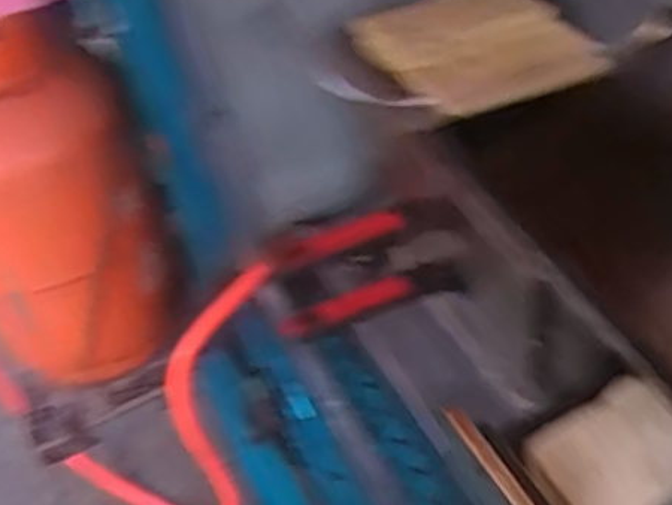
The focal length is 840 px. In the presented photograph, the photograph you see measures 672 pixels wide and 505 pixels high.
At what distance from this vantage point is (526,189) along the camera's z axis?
854 mm

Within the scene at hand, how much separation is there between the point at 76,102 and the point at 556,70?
56.2 cm

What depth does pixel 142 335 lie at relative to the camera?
1.299 metres

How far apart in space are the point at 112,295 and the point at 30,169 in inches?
10.18

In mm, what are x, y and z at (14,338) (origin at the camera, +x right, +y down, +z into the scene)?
(-477, 127, 1282)

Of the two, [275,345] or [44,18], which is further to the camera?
[275,345]

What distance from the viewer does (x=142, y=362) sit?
4.426 feet

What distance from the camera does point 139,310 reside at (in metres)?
1.246

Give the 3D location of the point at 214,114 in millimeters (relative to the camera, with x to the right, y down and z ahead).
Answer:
(-135, -154, 939)

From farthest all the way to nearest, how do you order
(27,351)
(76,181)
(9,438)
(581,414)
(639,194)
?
(9,438) > (27,351) > (76,181) > (639,194) > (581,414)

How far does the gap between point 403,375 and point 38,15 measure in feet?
1.889

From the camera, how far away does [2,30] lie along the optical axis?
3.042ft

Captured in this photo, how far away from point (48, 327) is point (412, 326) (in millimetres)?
550

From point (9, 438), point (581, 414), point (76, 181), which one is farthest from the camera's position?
point (9, 438)

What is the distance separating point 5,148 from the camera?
0.977 meters

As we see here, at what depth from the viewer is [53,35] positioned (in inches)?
36.66

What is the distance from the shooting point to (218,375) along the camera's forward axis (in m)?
1.117

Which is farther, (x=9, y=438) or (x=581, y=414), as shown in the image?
(x=9, y=438)

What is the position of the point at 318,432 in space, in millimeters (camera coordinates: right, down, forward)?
(-20, 212, 1001)

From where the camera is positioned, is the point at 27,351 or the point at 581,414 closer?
the point at 581,414

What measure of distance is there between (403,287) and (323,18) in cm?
34.5

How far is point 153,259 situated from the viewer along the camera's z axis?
1.306 metres

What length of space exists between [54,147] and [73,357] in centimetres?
43.1
